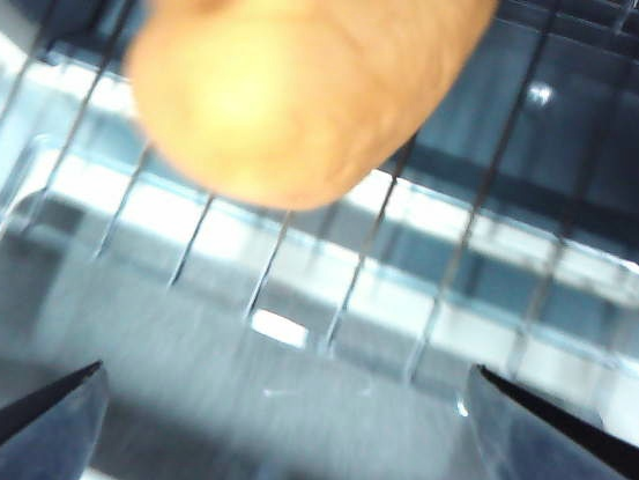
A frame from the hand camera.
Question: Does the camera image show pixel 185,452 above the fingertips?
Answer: No.

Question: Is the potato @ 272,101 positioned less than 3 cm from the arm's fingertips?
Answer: No.

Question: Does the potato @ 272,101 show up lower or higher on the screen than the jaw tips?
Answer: Higher.

